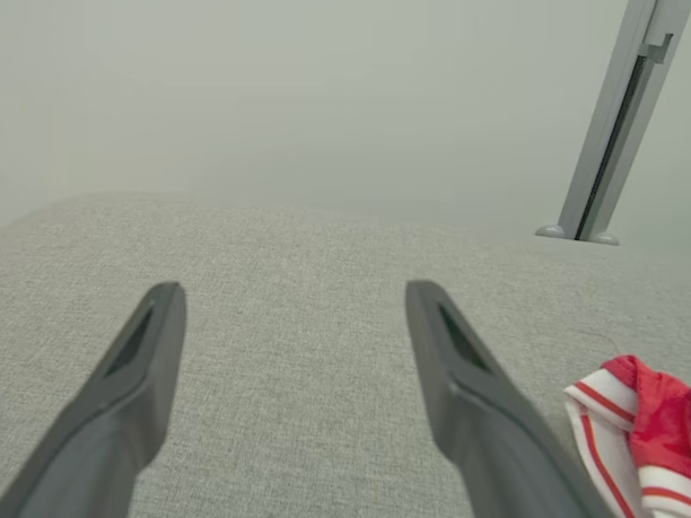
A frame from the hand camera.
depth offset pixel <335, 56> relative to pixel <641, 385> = 47.8 cm
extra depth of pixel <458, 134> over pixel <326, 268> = 36.6 cm
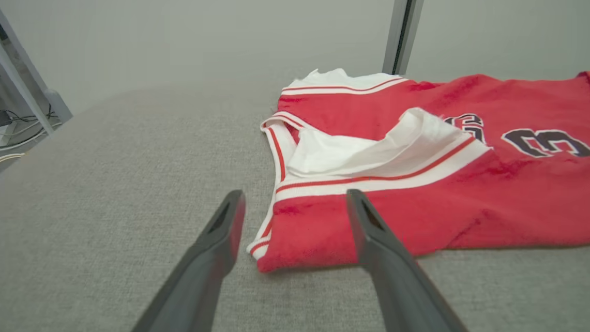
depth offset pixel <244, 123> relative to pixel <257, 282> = 12.8 cm
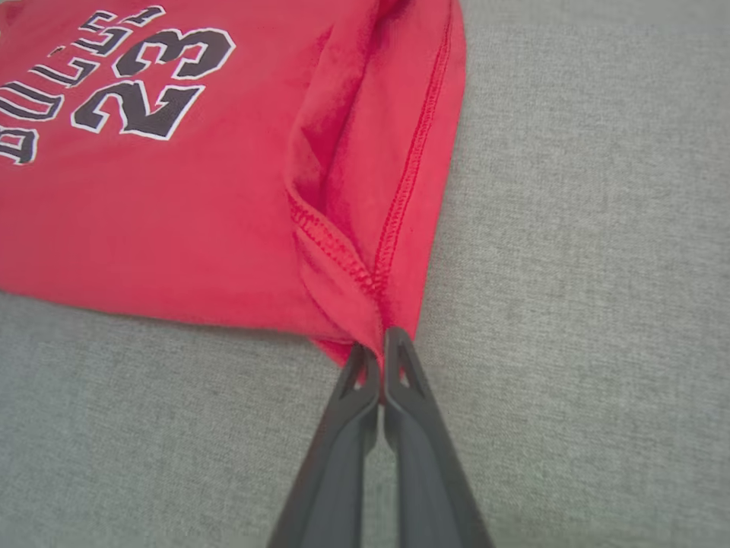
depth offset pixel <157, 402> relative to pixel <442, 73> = -3.2 cm
